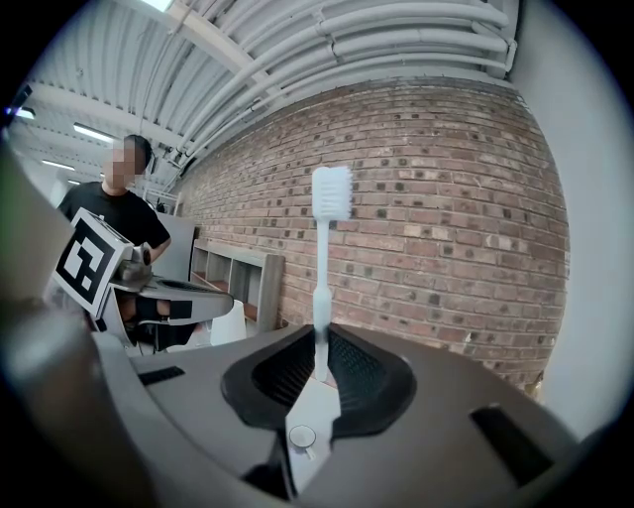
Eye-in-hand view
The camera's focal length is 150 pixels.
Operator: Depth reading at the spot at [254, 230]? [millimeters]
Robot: 897 mm
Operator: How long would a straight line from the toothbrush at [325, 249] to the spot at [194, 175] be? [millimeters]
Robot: 2908 mm
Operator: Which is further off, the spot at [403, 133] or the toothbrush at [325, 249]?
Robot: the spot at [403, 133]
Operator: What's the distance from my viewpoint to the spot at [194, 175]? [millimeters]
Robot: 1805 mm
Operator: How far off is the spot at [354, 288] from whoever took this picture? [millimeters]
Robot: 587 mm
